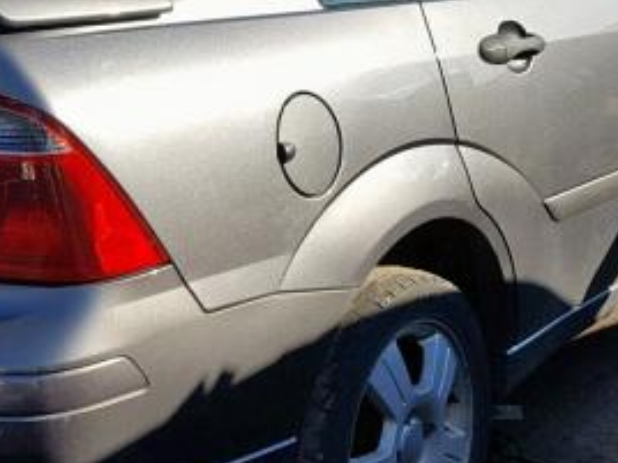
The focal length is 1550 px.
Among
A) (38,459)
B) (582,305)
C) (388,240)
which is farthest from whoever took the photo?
(582,305)

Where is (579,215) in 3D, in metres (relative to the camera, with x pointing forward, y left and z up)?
(3.68, -0.63, 0.04)

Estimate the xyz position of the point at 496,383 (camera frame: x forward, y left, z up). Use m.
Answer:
(3.54, -0.42, -0.34)

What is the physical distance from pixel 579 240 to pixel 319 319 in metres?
1.10

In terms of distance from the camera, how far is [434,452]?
10.7ft

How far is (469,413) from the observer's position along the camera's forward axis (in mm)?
3364

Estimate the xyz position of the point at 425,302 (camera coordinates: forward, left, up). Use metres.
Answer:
(3.12, -0.23, -0.14)

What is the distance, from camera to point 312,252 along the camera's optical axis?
2768 millimetres

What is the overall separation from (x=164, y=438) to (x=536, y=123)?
1284 millimetres

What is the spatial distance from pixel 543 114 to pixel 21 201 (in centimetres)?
144

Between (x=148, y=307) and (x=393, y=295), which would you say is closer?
(x=148, y=307)

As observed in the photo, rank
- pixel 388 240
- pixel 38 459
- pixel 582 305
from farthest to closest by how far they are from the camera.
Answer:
1. pixel 582 305
2. pixel 388 240
3. pixel 38 459

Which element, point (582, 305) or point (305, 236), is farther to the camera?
point (582, 305)

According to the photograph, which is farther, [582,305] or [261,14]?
[582,305]

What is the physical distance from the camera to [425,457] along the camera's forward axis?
324 centimetres

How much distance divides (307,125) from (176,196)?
1.15ft

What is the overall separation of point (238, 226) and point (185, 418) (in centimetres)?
33

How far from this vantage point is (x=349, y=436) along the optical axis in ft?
9.60

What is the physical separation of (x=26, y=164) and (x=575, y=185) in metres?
1.62

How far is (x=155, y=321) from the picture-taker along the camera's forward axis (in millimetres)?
2492

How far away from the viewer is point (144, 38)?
260cm

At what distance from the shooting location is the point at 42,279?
2425 mm

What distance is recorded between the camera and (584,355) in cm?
464
